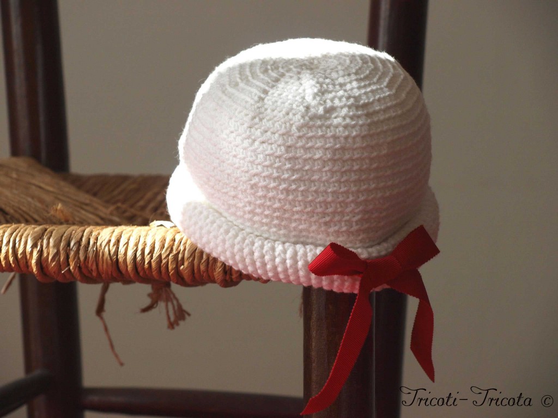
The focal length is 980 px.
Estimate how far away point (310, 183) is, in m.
0.625
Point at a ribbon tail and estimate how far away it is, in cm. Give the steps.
Location: (420, 319)
Endpoints: (408, 271), (433, 381)
Apparent size = √((433 - 408)² + (381 - 271)²) = 113 px
True size ≈ 7.8 cm
Distance = focal length × true size / apparent size = 980 × 7.8 / 113 = 67.6 cm
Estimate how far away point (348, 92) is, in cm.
63.4
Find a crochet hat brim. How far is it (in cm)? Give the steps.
Location: (272, 250)
Endpoints: (176, 223), (435, 239)
Apparent size = √((435 - 176)² + (239 - 223)²) = 259 px
True size ≈ 17.3 cm
Distance = focal length × true size / apparent size = 980 × 17.3 / 259 = 65.5 cm
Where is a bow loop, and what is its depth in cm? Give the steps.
Location: (337, 262)
Endpoints: (308, 264), (365, 262)
Apparent size = √((365 - 308)² + (264 - 262)²) = 57 px
True size ≈ 3.6 cm
Distance = focal length × true size / apparent size = 980 × 3.6 / 57 = 61.9 cm
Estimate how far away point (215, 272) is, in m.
0.682
